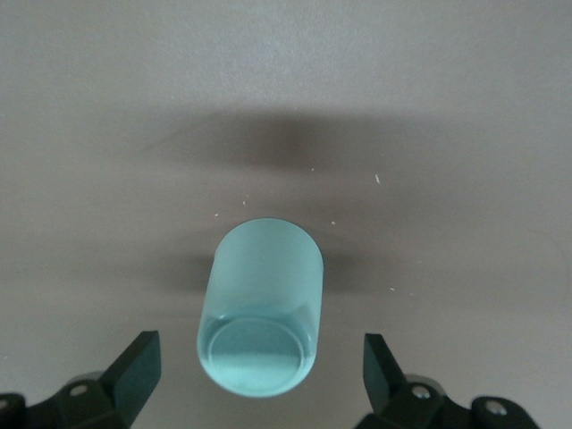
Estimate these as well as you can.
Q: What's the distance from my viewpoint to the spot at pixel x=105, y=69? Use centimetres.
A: 19.5cm
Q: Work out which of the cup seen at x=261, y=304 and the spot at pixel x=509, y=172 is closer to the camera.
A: the cup seen at x=261, y=304
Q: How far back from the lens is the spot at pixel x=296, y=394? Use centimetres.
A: 27.5cm
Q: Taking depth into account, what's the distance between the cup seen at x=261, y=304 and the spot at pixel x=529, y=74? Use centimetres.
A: 19.3cm
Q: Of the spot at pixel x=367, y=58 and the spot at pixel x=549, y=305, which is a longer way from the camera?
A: the spot at pixel x=549, y=305
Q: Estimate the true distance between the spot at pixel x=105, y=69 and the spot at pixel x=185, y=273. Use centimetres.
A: 13.5cm
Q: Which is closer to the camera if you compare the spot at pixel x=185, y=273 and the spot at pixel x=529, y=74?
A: the spot at pixel x=529, y=74
